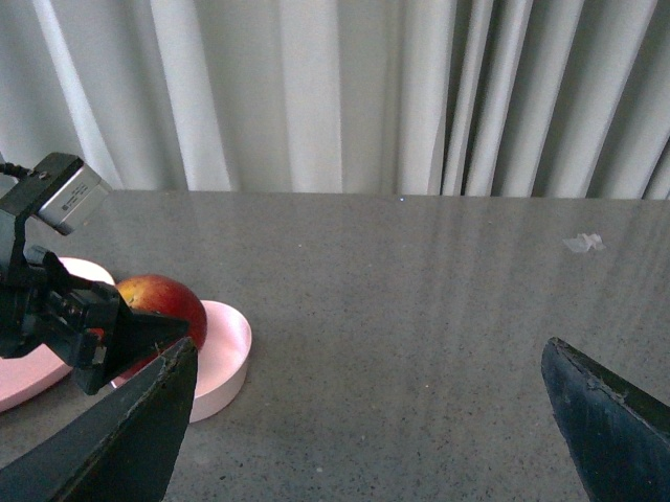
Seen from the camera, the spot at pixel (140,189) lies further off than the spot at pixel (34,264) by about 51 cm.
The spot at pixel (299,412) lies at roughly 35 cm from the camera.
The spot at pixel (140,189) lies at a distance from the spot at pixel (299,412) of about 57 cm.
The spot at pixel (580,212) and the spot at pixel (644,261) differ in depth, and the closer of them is the spot at pixel (644,261).
